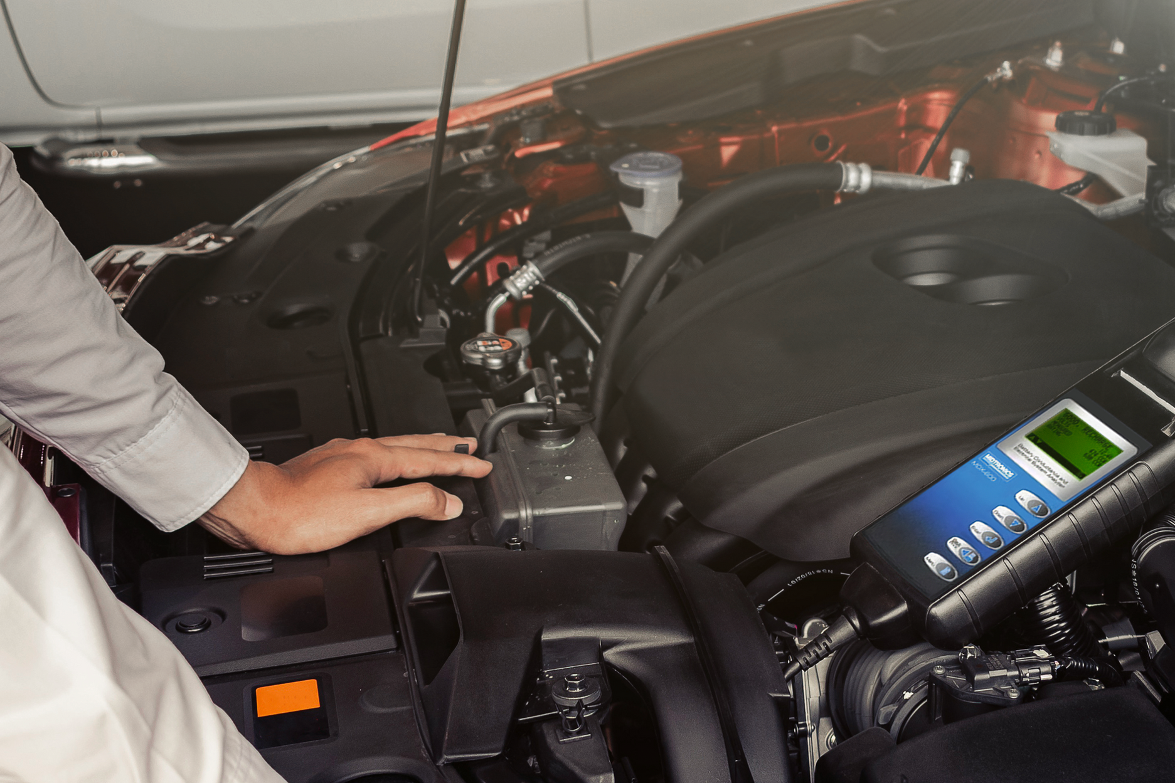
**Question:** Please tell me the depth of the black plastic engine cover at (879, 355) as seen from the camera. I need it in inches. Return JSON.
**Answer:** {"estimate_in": 49.5}

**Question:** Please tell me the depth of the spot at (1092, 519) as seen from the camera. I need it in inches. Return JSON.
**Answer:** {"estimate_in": 41.7}

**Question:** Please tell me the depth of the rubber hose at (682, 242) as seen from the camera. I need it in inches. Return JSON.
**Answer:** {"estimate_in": 61.1}

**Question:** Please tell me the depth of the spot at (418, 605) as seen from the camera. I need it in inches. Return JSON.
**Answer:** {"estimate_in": 43.0}

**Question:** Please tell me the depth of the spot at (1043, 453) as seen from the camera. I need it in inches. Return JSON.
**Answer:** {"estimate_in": 43.3}

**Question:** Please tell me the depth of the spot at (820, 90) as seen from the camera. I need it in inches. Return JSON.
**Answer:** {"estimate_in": 75.6}

